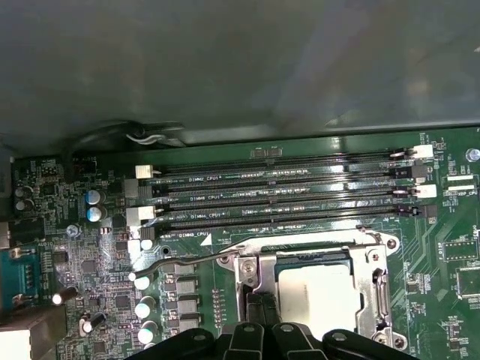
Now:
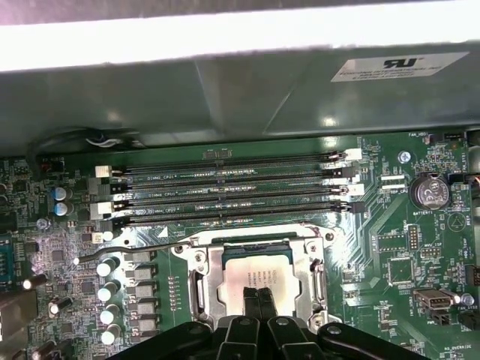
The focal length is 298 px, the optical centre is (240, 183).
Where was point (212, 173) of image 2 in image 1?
[261, 174]
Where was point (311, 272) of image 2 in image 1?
[374, 284]
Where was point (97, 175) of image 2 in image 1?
[138, 176]
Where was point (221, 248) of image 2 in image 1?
[273, 257]
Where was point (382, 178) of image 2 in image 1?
[448, 178]
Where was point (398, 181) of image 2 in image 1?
[467, 181]
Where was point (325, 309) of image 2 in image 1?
[389, 325]
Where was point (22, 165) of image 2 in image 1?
[50, 165]
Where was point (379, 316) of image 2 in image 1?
[447, 333]
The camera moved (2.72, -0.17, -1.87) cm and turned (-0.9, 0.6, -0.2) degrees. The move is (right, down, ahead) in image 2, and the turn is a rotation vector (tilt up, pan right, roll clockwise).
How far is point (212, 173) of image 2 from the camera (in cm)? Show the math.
Match in image 1: (261, 174)
Lens distortion: small
With the camera's turn undone = (261, 174) rotated by (0.9, -0.6, 0.2) degrees = (258, 169)
Shift in x = 258 - 212 = 46 px
Pixels from centre = 258 - 240 = 18 px
Depth = (focal length × move right - pixels from centre × move ahead) / shift = (298 × 2.72 - 18 × (-1.87)) / 46 = (810.56 - (-33.66)) / 46 = 844.22 / 46 = 18.4 cm
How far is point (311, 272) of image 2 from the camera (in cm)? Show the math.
Match in image 1: (374, 284)
Lens distortion: small
With the camera's turn undone = (374, 284) rotated by (0.9, -0.6, 0.2) degrees = (369, 279)
Shift in x = 369 - 311 = 58 px
Pixels from centre = 369 - 240 = 129 px
Depth = (focal length × move right - pixels from centre × move ahead) / shift = (298 × 2.72 - 129 × (-1.87)) / 58 = (810.56 - (-241.23)) / 58 = 1051.79 / 58 = 18.1 cm
